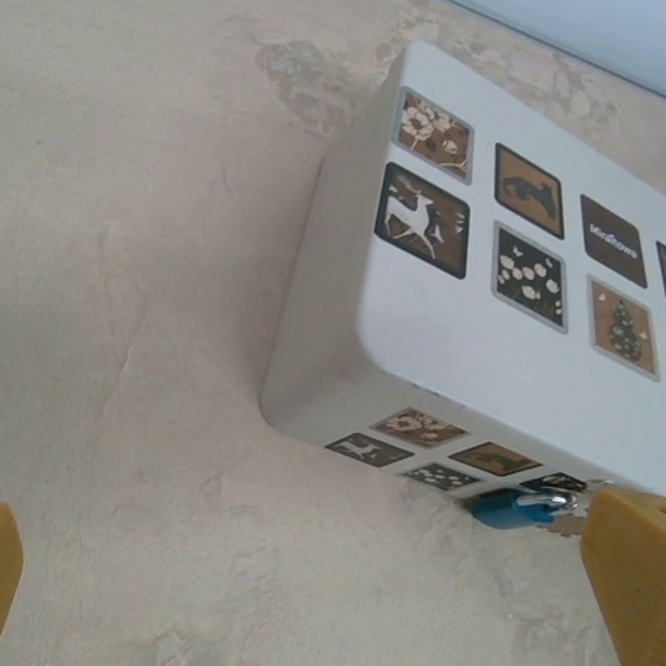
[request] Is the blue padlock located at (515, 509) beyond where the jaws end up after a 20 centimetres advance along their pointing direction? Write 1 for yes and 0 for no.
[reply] 0
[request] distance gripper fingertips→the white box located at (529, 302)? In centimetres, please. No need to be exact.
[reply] 16 centimetres
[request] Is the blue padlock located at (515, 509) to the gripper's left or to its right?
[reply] Right
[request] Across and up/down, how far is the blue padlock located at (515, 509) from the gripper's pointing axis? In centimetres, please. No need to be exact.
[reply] Right by 9 centimetres / down by 11 centimetres
